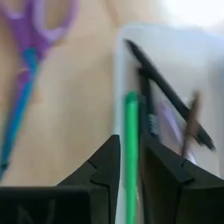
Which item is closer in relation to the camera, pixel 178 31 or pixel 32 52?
pixel 32 52

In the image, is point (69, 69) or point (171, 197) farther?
point (69, 69)

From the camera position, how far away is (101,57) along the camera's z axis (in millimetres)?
207

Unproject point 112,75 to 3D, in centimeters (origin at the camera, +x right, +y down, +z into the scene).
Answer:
(0.1, -3.7, 20.7)

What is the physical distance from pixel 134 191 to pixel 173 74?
5.24 inches

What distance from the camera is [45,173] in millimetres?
175

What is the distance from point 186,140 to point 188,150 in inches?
0.44

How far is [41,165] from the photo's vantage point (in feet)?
0.575

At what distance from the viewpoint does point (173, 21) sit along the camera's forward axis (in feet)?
0.795

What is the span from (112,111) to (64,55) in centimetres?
7.3

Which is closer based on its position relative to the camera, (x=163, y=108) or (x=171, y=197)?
(x=171, y=197)

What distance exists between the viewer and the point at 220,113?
0.239m

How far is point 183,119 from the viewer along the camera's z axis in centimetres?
21.8

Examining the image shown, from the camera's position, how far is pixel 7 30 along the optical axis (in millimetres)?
187

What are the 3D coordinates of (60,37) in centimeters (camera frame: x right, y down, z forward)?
(-5.1, -7.4, 20.0)

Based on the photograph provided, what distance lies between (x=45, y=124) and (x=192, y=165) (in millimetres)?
142

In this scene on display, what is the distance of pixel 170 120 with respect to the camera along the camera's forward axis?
214mm

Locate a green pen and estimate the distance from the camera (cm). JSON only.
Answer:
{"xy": [132, 149], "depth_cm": 18.5}
